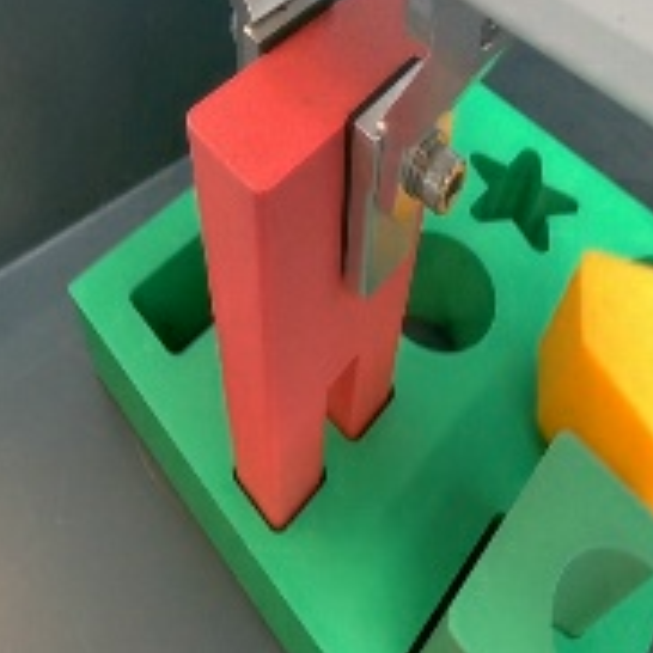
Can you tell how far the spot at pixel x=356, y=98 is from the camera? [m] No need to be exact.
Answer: 0.12
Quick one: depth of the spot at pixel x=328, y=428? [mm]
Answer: 214
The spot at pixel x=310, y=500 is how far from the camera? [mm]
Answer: 203
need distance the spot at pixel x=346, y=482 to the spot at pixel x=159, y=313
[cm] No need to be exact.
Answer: 11
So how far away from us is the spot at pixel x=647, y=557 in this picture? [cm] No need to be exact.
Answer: 15
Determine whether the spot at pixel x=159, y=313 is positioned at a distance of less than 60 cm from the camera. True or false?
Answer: True.
